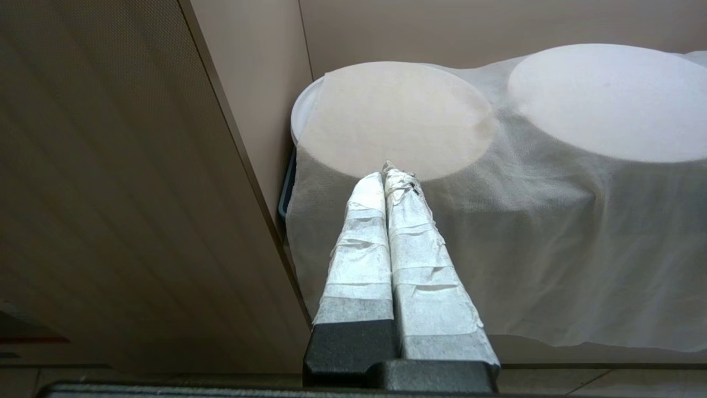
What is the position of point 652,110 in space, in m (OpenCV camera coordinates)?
(0.327, -0.100, 0.387)

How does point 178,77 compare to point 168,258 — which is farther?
point 168,258

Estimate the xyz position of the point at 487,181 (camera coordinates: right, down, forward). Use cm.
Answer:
(13.4, -2.1, 35.9)

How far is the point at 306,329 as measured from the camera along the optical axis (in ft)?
1.733

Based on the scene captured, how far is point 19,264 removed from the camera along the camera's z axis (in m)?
0.422

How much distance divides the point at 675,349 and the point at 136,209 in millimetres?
717

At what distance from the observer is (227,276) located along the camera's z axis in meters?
0.425

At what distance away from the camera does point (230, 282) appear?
1.428 ft

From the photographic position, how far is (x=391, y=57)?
0.591 metres

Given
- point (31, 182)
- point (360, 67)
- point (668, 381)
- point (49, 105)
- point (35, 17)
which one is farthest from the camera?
point (668, 381)

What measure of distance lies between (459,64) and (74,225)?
1.890 ft

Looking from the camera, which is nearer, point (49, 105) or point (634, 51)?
point (49, 105)

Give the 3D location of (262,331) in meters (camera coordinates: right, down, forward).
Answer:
(-0.139, 0.195, 0.536)

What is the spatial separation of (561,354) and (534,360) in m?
0.045

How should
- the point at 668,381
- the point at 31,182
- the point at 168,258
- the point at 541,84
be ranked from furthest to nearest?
the point at 668,381, the point at 541,84, the point at 168,258, the point at 31,182

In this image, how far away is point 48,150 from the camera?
29.3cm

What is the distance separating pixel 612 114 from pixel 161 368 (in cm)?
82.3

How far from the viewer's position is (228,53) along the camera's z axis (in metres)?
0.265

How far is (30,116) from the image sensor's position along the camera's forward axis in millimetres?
269

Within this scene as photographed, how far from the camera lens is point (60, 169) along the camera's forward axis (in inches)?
12.13

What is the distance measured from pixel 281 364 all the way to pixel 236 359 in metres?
0.080

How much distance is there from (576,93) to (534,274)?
22.0 cm

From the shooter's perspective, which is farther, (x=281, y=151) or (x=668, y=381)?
(x=668, y=381)
